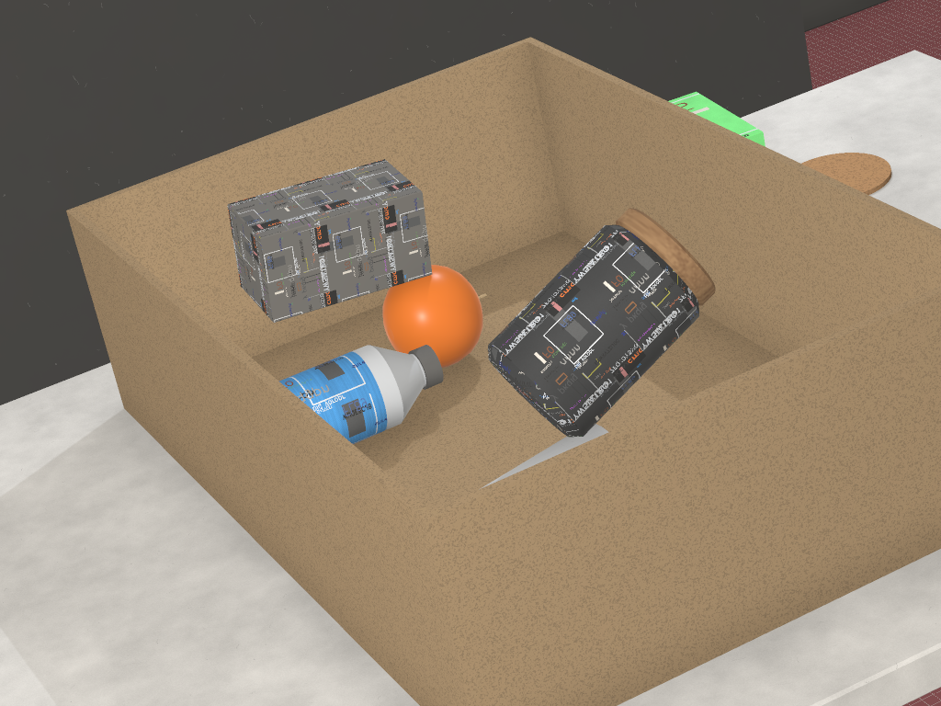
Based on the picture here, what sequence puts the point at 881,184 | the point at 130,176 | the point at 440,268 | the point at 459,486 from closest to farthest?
the point at 459,486, the point at 440,268, the point at 881,184, the point at 130,176

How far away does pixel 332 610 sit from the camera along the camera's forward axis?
5.275ft

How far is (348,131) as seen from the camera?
1938mm

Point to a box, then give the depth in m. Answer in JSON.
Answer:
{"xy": [330, 240], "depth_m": 1.803}

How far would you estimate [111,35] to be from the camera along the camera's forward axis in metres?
2.14

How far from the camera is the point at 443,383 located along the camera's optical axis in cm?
186.3

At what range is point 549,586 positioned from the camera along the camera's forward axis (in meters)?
1.42

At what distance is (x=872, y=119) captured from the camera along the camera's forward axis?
2.15 m

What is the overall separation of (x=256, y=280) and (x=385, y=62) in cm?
49.9

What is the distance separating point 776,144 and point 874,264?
20.59 inches

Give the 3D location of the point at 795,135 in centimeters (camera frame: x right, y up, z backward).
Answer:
(27.8, 18.6, -214.8)

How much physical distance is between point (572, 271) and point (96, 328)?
2.548ft

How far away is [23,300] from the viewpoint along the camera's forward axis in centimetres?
218.6

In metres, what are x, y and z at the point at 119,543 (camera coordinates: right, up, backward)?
(-0.245, -0.133, -1.752)

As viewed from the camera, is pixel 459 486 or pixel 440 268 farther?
pixel 440 268

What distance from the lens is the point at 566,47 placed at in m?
2.34

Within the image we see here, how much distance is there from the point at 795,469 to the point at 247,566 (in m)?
0.41

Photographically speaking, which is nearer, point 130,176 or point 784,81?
point 130,176
